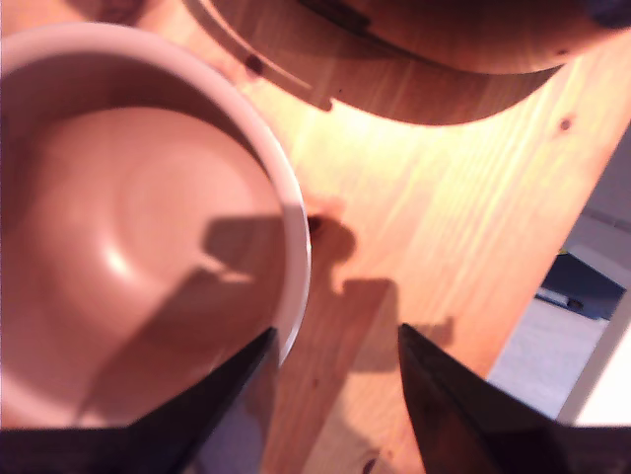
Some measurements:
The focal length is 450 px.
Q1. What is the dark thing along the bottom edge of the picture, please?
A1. The gripper's jaws

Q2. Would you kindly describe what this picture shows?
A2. A robot gripper is positioned over the rim of a pinkish bowl on a knotty wooden surface, with another rounded object partly visible at the top.

Q3. depth of the pot @ [128, 247]
A3. Approximately 28.9 cm.

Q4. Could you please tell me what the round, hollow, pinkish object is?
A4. A bowl

Q5. I'd like the distance from the camera to the spot at pixel [230, 283].
A5. Approximately 29.3 cm.

Q6. Could you tell me how far apart the spot at pixel [464, 246] and the pot @ [128, 247] really are?
A6. Approximately 21.4 cm.

Q7. The spot at pixel [603, 126] is how far from the camera?
A7. Approximately 26.5 cm.

